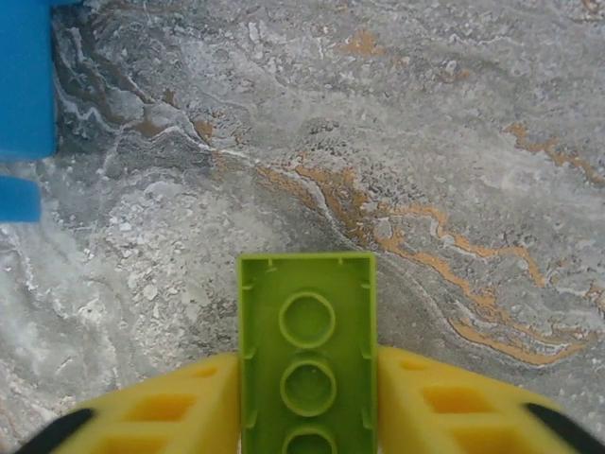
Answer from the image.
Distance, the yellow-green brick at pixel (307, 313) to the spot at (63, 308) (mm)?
Around 69 mm, point to point.
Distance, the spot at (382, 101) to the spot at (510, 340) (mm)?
Around 71 mm, point to point.
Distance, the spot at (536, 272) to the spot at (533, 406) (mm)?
Around 44 mm, point to point.
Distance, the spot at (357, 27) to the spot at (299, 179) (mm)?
Around 44 mm, point to point.
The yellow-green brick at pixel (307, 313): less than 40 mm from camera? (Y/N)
N.
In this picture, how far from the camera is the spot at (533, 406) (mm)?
62 mm or so.
